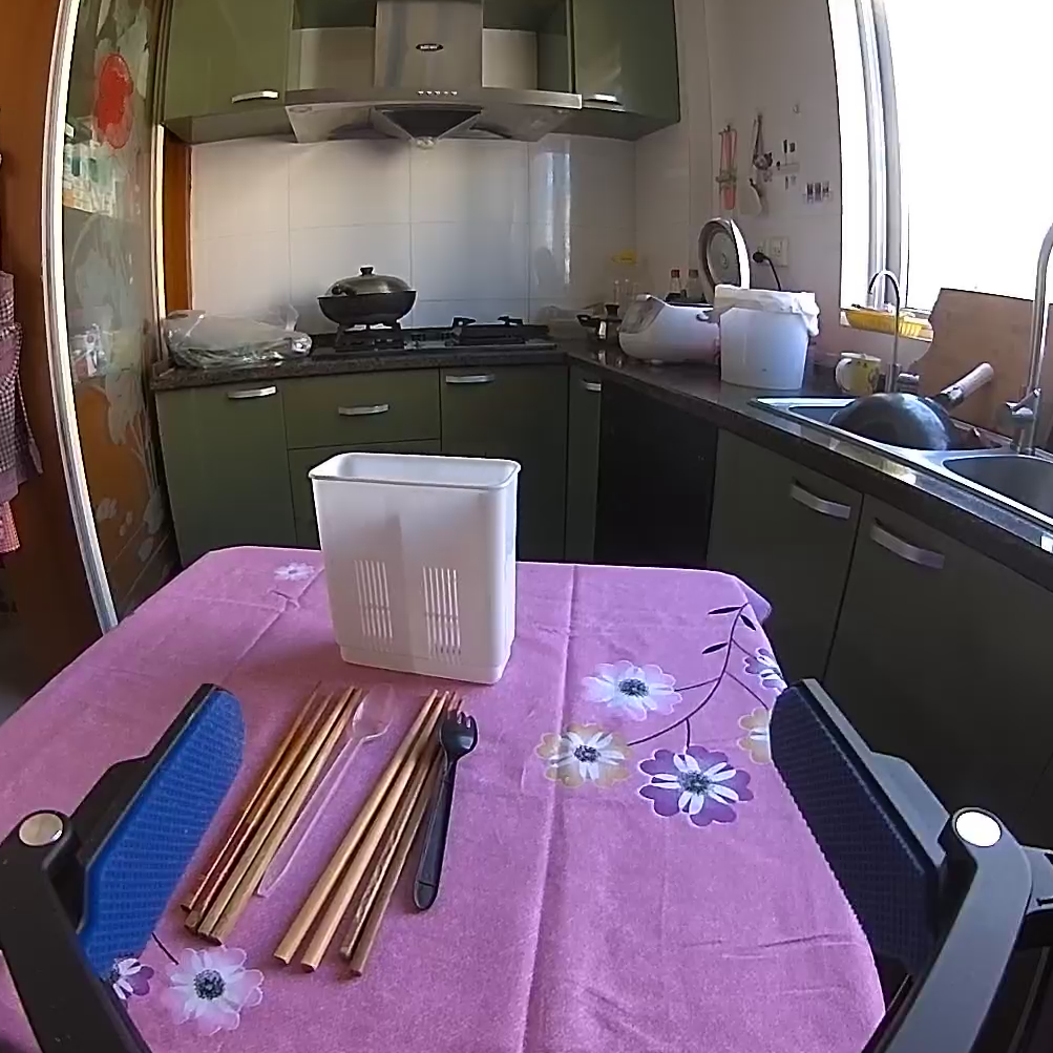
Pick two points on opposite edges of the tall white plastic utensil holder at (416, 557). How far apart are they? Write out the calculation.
Real span ~ 16.8 cm
Opposite edges: (409, 673), (414, 454)
Apparent span = sqrt((414 - 409)**2 + (673 - 454)**2) = 219 px
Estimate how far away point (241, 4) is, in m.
1.481
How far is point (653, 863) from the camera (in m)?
0.310
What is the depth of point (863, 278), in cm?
144.0
